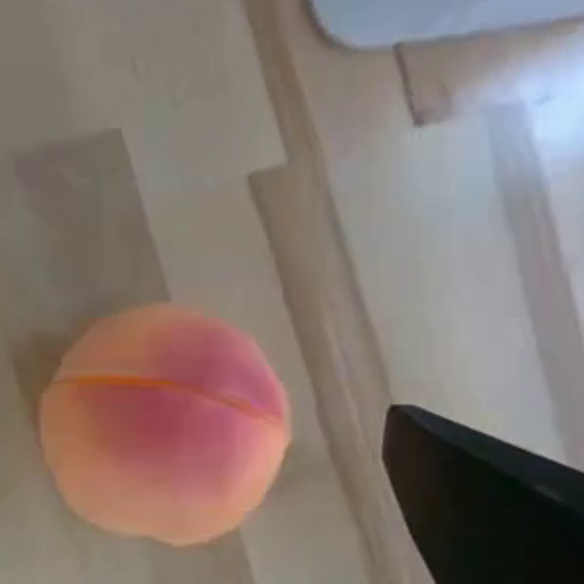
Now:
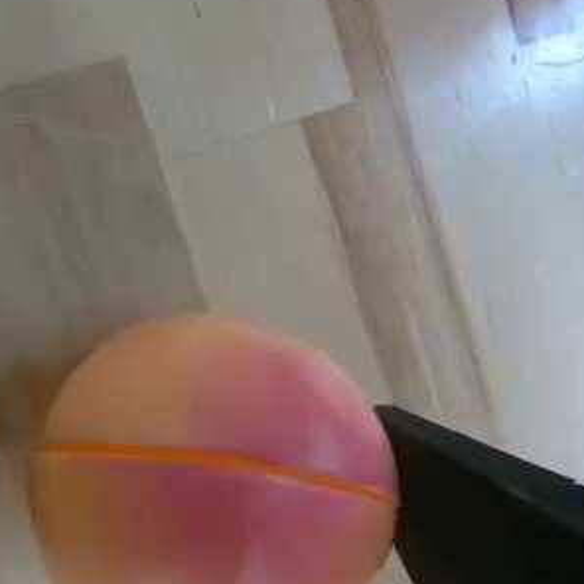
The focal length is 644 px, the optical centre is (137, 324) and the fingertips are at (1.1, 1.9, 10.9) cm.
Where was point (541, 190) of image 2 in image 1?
[433, 233]
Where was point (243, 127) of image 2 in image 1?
[205, 178]
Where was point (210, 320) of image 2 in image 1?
[171, 306]
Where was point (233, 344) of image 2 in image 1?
[183, 320]
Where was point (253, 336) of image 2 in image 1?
[198, 317]
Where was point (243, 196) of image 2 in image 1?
[202, 226]
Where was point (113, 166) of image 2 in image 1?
[109, 202]
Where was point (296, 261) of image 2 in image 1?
[240, 273]
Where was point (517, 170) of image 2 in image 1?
[415, 218]
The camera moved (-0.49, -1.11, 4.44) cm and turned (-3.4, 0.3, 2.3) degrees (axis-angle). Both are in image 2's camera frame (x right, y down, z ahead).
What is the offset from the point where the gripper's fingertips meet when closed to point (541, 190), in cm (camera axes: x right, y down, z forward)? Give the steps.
In image 1: (433, 233)
Lens distortion: small
With the camera's turn undone = (433, 233) rotated by (3.4, -0.3, -2.3) degrees = (427, 182)
Disparity in x = 427 - 541 = -114 px
Pixels from centre = 427 - 137 = 290 px
Depth = (focal length * move right - pixels from centre * move ahead) / disparity = (644 * (-0.49) - 290 * 4.44) / (-114) = (-315.56 - 1287.6) / (-114) = -1603.16 / (-114) = 14.1 cm
Right of the camera ~ 9.0 cm
Down from the camera ~ -3.0 cm
Offset = (right, down, depth) - fingertips = (9.0, -3.0, 14.1) - (1.1, 1.9, 10.9) = (7.9, -4.9, 3.2) cm
Between the fingers? no
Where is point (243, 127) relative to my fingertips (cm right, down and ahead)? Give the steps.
In image 1: (205, 178)
Lens distortion: small
With the camera's turn undone = (205, 178) rotated by (3.4, -0.3, -2.3) degrees = (196, 135)
Disparity in x = 196 - 243 = -47 px
Pixels from centre = 196 - 137 = 59 px
Depth = (focal length * move right - pixels from centre * move ahead) / disparity = (644 * (-0.49) - 59 * 4.44) / (-47) = (-315.56 - 261.96) / (-47) = -577.52 / (-47) = 12.3 cm
Right of the camera = (x - centre x) * depth / focal length = (243 - 137) * 12.3 / 644 = 2.0 cm
Down from the camera = (y - centre y) * depth / focal length = (127 - 324) * 12.3 / 644 = -3.8 cm
Offset = (right, down, depth) - fingertips = (2.0, -3.8, 12.3) - (1.1, 1.9, 10.9) = (0.9, -5.7, 1.4) cm
Between the fingers? no
